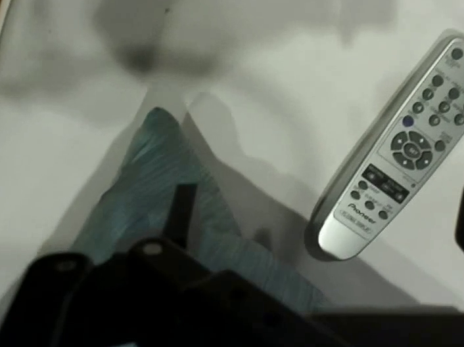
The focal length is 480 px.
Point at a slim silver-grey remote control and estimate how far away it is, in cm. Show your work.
Pixel: (431, 111)
Endpoints: (371, 125), (432, 172)
Size in pixels = sqrt((432 - 371)**2 + (172 - 125)**2) = 77 px
Real size ~ 5.0 cm
Distance from the camera = focal length * real size / size in pixels = 480 * 5.0 / 77 = 31.2 cm
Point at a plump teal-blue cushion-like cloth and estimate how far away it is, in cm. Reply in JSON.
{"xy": [162, 164], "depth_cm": 25.7}
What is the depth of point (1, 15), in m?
0.300
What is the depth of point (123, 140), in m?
0.308
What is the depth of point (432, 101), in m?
0.307
